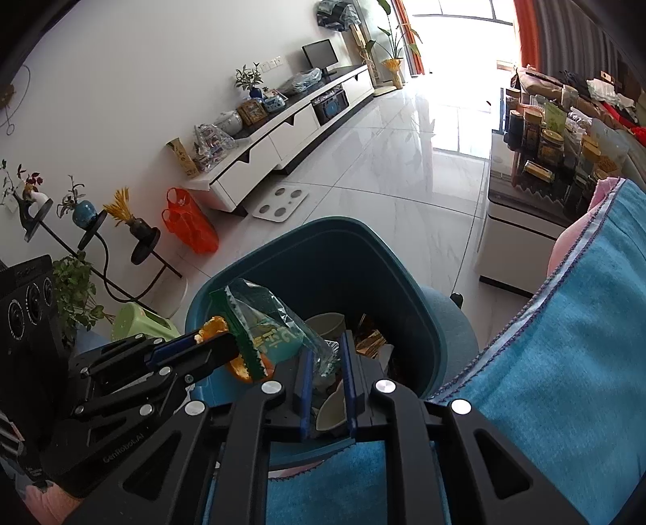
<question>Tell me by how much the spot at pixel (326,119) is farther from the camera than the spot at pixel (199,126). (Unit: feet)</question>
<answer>Around 1.4 feet, I think.</answer>
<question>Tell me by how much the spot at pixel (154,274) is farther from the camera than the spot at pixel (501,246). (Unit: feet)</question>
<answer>Around 2.7 feet, I think.</answer>
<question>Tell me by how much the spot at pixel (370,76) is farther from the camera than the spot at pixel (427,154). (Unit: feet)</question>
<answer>Around 2.2 feet, I think.</answer>
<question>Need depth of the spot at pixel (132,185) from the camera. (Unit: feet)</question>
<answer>The camera is 3.6 feet from the spot at pixel (132,185).</answer>
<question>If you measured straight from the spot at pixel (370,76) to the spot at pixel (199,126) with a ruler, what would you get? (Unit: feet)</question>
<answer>They're about 6.4 feet apart.</answer>
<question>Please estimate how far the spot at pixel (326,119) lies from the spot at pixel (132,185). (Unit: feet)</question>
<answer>Around 4.9 feet, point to point.</answer>
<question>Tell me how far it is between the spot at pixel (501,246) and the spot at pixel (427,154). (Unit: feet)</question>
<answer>Just about 3.4 feet.</answer>
